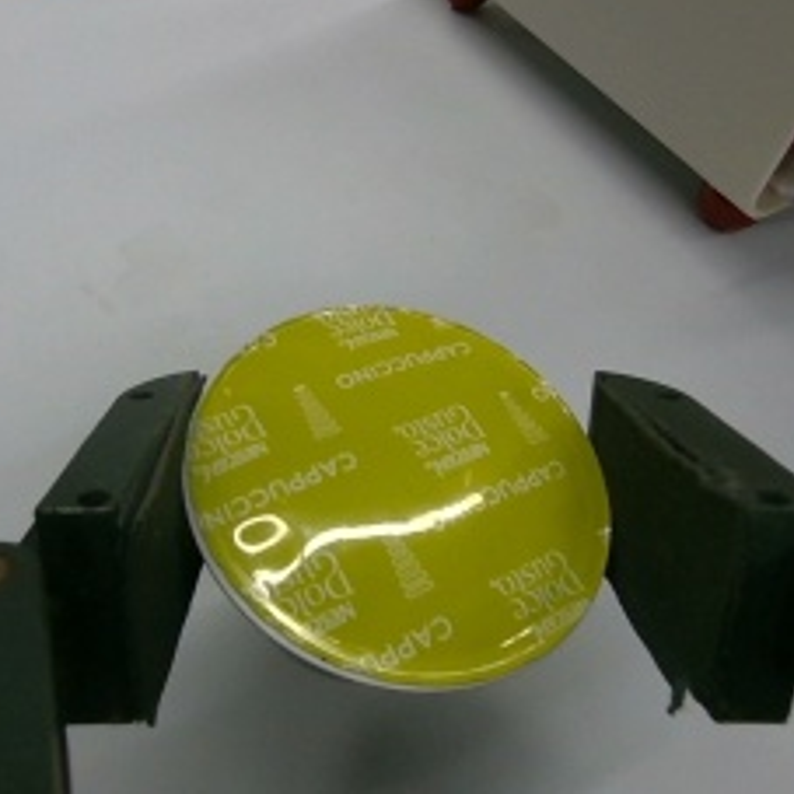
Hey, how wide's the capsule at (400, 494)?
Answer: Best guess: 5.0cm.
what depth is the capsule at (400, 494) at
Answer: About 8.8cm.
